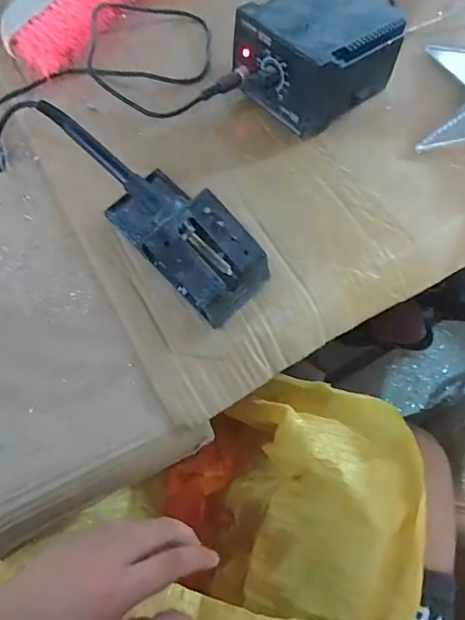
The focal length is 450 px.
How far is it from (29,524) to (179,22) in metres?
0.556

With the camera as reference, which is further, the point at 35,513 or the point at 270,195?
the point at 270,195

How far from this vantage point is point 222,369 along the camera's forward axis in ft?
1.275

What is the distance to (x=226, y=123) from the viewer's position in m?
0.486

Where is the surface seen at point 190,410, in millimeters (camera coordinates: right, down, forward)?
(-36, 85, 381)

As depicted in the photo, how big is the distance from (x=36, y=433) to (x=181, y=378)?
132mm

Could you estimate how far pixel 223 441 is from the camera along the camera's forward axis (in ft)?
2.781

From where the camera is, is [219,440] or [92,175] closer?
[92,175]

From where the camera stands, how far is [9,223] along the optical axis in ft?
1.522

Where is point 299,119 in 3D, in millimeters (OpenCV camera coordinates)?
(69, -194, 452)

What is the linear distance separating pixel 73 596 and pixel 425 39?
2.257 ft

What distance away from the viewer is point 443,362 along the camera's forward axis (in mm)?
1170

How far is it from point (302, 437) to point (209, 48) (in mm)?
454

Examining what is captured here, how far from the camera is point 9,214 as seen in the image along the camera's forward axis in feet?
1.534

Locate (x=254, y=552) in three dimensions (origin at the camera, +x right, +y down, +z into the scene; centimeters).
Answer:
(2.2, 24.2, 44.8)

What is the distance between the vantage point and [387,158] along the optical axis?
1.532ft

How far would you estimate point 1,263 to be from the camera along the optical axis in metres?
0.442

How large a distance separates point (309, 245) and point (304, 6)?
0.232 metres

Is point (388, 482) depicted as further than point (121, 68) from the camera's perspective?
No

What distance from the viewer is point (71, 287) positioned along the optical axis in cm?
42.9

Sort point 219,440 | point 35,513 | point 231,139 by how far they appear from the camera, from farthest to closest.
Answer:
point 219,440, point 231,139, point 35,513

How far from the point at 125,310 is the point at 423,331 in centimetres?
79.2

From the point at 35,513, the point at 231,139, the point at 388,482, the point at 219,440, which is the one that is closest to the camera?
the point at 35,513
